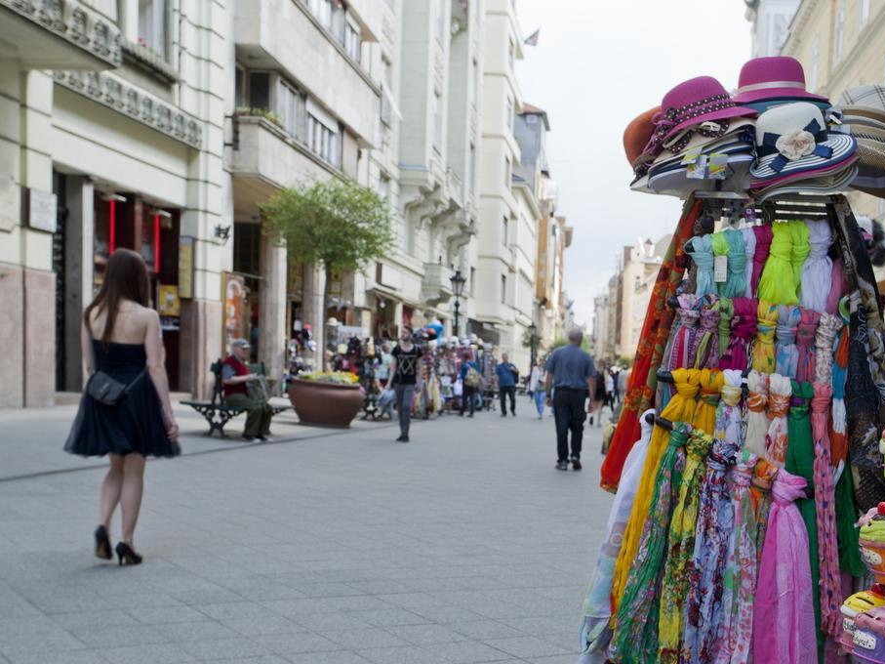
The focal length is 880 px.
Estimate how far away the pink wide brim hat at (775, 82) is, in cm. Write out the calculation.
Edge pixels: (734, 99), (826, 98)
Actual size ≈ 34.8 cm
Size in the image = √((826 - 734)² + (99 - 98)²) = 92 px
Distance = focal length × actual size / size in the image = 880 × 34.8 / 92 = 332.9 cm
